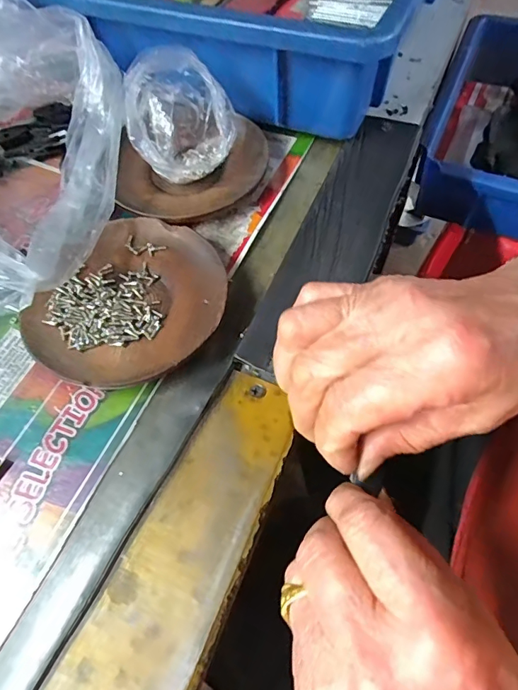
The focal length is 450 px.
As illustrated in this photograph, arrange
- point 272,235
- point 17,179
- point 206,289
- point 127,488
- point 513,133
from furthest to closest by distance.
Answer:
point 513,133, point 17,179, point 272,235, point 206,289, point 127,488

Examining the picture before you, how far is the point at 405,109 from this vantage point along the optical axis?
0.358m

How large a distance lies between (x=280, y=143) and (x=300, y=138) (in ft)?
0.053

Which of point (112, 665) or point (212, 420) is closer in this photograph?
point (112, 665)

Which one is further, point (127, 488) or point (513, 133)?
point (513, 133)

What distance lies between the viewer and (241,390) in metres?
0.242

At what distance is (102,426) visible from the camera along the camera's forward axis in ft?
0.766

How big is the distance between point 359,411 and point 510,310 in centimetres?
6.5

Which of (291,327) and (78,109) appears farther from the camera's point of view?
(78,109)

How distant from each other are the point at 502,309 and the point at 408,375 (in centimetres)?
4.5

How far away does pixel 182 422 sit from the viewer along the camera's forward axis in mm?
227

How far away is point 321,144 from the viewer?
332 mm

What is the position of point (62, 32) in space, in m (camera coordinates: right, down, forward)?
(-0.134, -0.214, 0.305)

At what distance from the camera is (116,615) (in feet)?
0.630

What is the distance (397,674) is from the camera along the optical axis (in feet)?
0.414

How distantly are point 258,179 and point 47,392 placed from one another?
0.625ft

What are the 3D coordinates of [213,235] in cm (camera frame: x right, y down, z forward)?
(-3.0, -7.3, 29.7)

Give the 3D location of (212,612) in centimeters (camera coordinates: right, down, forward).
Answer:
(-1.9, 11.3, 18.7)

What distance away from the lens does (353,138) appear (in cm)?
32.3

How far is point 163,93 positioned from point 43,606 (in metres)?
0.310

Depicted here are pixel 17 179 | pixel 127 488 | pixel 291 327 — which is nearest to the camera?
pixel 291 327

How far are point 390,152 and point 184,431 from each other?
24.6 cm

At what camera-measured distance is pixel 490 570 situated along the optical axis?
0.854 feet
